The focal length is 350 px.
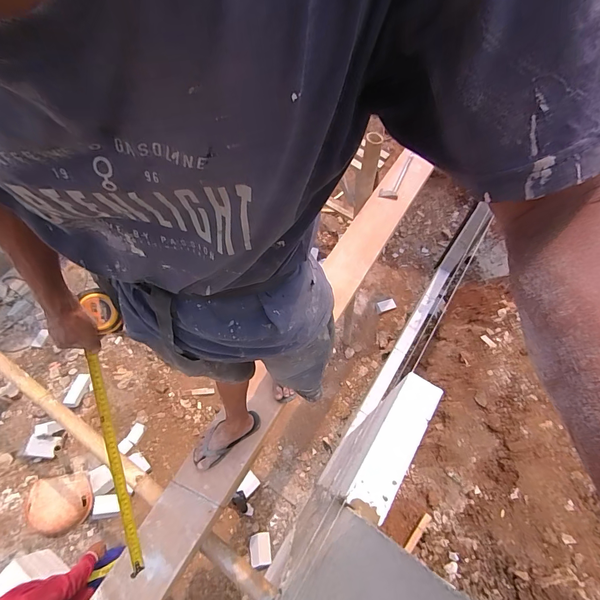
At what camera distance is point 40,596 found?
4.397ft

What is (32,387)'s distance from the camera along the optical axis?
1342mm

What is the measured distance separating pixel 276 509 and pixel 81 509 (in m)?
1.248

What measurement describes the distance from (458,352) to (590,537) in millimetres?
1200

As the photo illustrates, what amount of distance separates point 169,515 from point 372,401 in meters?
1.666

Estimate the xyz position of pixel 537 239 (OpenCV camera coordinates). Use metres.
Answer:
(0.141, -0.036, 0.205)

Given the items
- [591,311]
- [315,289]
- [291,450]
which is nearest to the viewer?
[591,311]

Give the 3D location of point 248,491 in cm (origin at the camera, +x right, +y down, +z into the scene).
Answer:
(-37.3, 139.5, 251.9)

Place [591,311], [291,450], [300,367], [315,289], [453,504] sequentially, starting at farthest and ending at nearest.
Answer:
1. [291,450]
2. [453,504]
3. [300,367]
4. [315,289]
5. [591,311]

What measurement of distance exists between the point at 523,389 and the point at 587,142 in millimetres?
2546

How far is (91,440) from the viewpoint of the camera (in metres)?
1.273

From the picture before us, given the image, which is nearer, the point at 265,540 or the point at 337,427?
the point at 265,540

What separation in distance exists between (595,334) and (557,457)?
2518 mm

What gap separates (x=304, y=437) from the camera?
2.653 metres

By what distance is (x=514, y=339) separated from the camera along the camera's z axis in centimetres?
237.0

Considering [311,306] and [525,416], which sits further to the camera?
[525,416]

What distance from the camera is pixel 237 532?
240.7cm

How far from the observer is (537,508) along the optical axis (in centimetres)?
193.1

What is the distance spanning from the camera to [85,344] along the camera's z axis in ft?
1.734

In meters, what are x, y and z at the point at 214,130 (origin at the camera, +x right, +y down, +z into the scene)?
(-0.046, -0.091, 0.187)

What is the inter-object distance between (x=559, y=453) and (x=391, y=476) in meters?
1.860

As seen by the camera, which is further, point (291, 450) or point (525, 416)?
point (291, 450)

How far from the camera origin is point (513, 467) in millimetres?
2067
